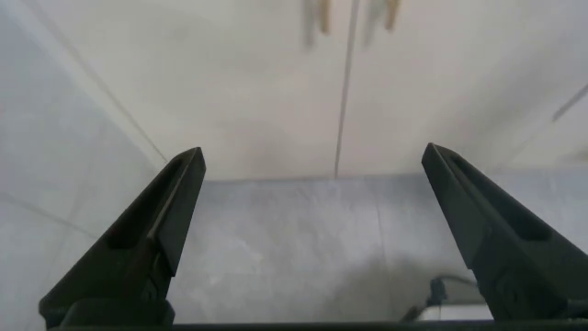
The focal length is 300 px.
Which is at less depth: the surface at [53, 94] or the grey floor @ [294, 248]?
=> Should be the surface at [53, 94].
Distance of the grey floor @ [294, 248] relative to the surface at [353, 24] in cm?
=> It comes to 56.6 cm.
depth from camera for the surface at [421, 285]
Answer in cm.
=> It's about 73.0 cm away.
